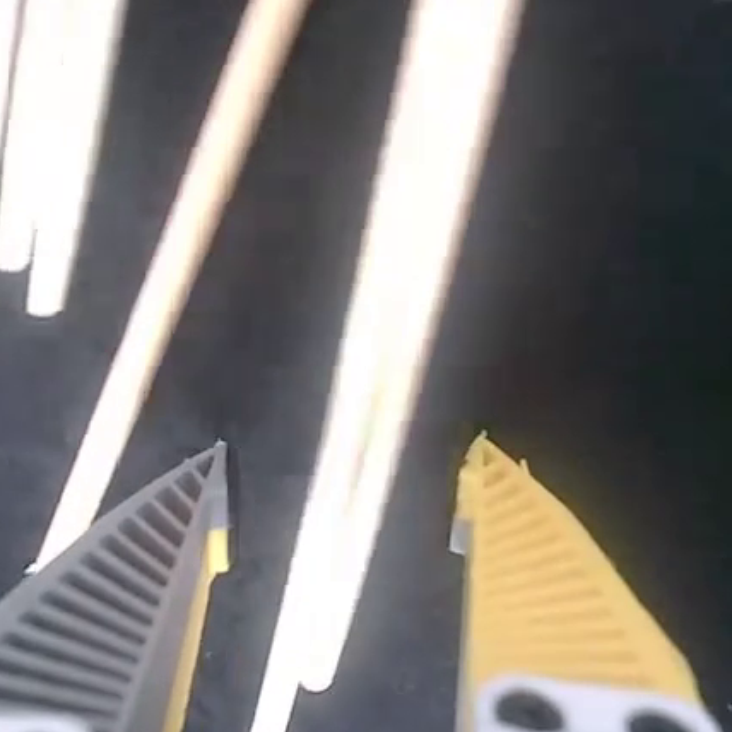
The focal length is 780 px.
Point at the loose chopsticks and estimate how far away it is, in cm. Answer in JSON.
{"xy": [389, 383], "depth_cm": 13.3}
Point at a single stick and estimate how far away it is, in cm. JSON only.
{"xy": [183, 281], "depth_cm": 13.3}
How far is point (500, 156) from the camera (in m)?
0.12
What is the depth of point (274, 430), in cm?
13.8
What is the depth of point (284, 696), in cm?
15.1
